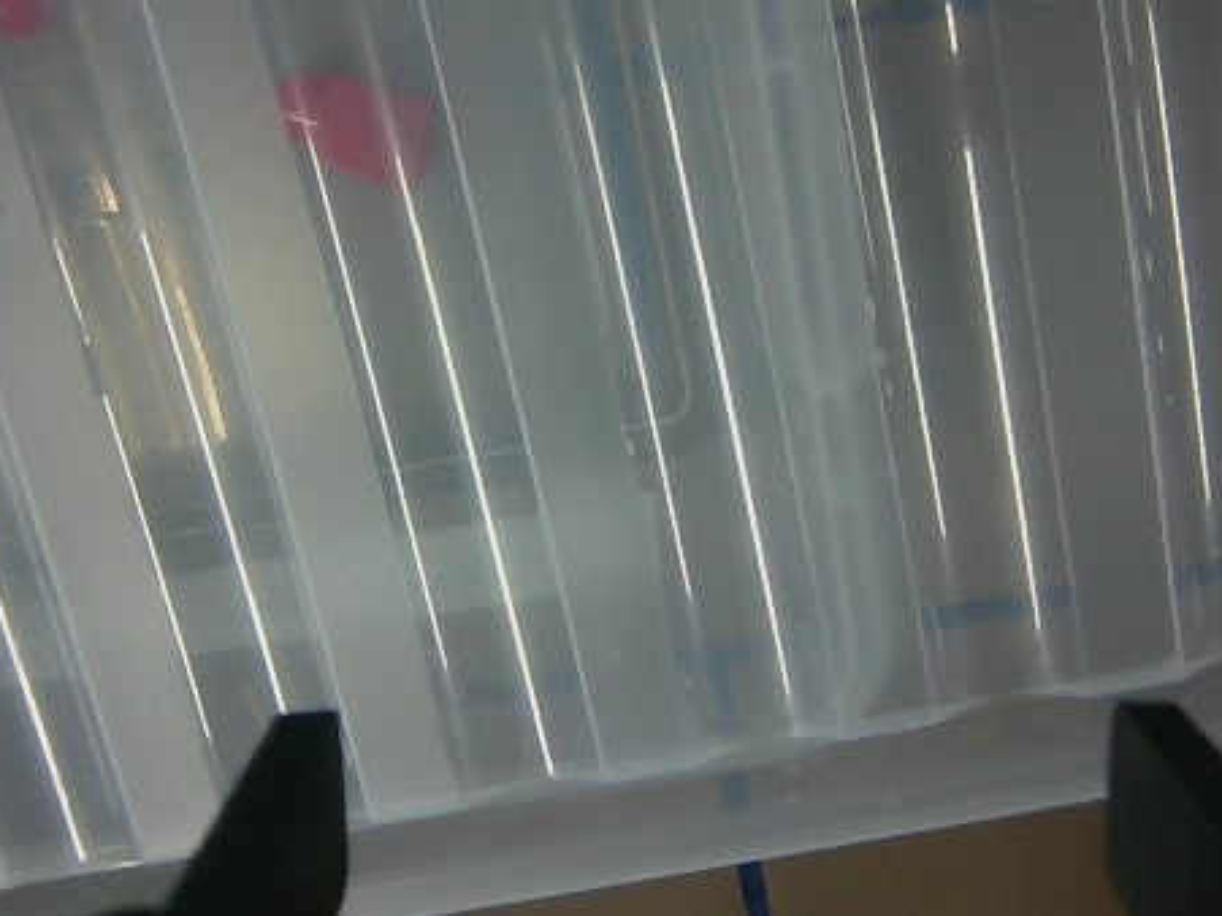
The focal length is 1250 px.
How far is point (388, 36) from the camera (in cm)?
28.5
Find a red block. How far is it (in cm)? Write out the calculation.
Position in the image: (334, 112)
Endpoints: (284, 107), (424, 148)
Apparent span = √((424 − 284)² + (148 − 107)²) = 146 px
Real span ≈ 3.3 cm
Distance = focal length × real span ÷ apparent span = 1250 × 3.3 ÷ 146 = 28.3 cm
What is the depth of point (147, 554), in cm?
31.3
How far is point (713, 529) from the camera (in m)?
0.31
